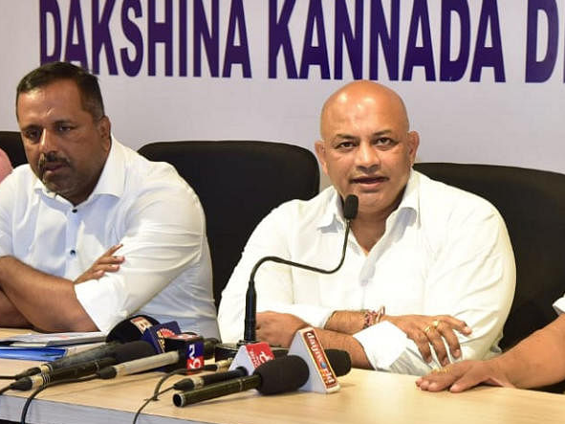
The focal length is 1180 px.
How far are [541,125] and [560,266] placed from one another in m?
0.66

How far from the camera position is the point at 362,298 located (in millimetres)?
2889

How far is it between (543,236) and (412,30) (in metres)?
0.93

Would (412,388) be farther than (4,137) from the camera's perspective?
No

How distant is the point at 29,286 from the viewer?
9.54 ft

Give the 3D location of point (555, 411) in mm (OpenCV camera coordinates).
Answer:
(440, 320, 1883)

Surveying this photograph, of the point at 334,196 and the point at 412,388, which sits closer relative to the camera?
the point at 412,388

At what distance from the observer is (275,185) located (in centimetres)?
319

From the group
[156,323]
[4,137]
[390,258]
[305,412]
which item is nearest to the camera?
[305,412]

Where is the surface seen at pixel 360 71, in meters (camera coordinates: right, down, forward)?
(0.24, -0.42, 3.57)

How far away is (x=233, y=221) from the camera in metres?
3.25

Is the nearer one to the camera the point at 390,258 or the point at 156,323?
the point at 156,323

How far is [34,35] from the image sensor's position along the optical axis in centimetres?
427

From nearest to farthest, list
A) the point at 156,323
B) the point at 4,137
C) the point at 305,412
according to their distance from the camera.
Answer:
the point at 305,412 → the point at 156,323 → the point at 4,137

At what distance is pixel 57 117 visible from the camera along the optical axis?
10.2 feet

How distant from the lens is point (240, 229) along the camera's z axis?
324 cm

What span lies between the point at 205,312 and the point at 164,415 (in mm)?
1380

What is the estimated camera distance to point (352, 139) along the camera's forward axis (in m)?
2.86

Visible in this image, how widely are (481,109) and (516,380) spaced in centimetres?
117

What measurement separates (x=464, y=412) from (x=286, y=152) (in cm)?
145

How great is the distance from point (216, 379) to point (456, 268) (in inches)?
36.9

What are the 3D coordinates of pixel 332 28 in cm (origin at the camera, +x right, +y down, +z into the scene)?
(15, -56, 362)

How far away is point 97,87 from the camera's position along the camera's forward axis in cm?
319
